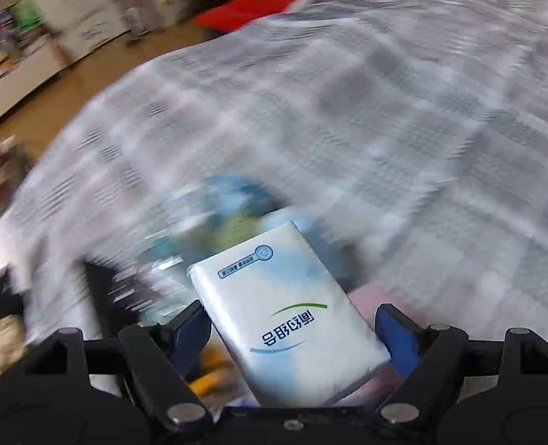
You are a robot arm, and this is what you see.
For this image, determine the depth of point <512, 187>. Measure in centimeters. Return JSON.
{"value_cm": 30.5}

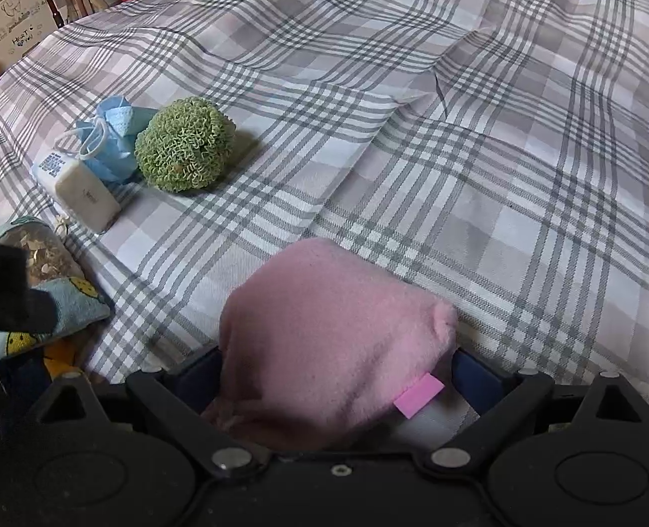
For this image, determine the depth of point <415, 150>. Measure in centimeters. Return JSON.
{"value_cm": 20.9}

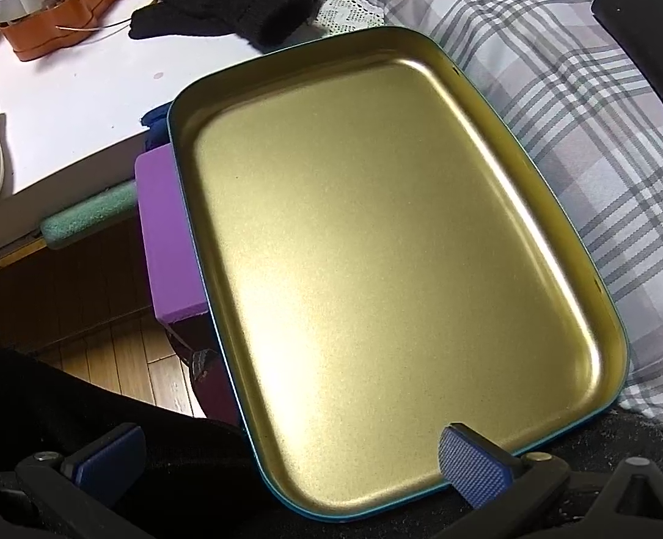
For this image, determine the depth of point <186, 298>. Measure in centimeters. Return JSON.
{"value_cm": 25.6}

